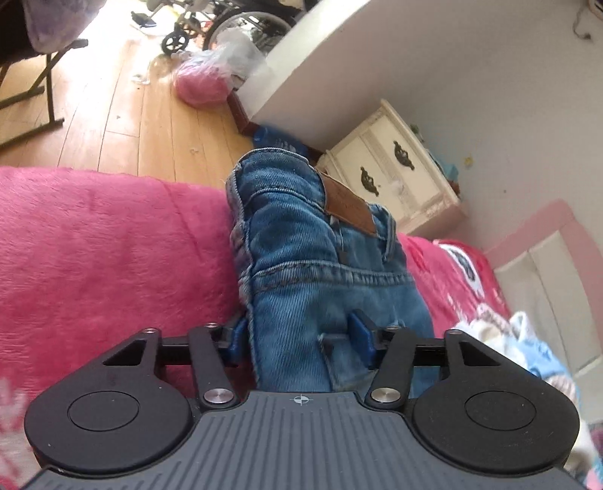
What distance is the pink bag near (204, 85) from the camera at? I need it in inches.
around 39.1 in

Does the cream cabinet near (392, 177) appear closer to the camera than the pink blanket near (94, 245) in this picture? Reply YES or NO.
NO

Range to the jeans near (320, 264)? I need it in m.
around 0.127 m

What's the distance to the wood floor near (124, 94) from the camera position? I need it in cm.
around 78.5 cm

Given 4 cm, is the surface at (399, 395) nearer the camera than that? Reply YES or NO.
NO

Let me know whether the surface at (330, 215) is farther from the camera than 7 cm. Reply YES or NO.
YES

